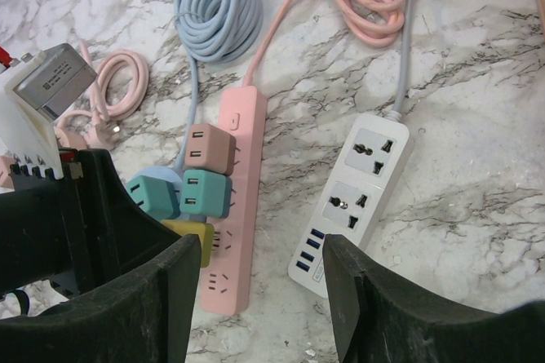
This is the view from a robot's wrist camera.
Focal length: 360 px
Input: If the camera were centred on the white power strip at (x=378, y=146) and should pan to centre the pink power strip at (x=224, y=293), which pan direction would be an error, right or left?
Output: right
Input: If the photo were cut along a vertical line running between the white power strip at (x=378, y=146) and the pink power strip at (x=224, y=293), which piece would hold the white power strip at (x=378, y=146), the left or right one?
Output: right
Input: Turn the image a quarter turn anticlockwise: which of the white power strip at (x=378, y=146) or the pink power strip at (x=224, y=293) is then nearer the left-hand edge?
Output: the white power strip
Input: If the photo were a map with north at the top, would the white power strip at (x=378, y=146) be north of the pink power strip at (x=224, y=293)?
Output: yes
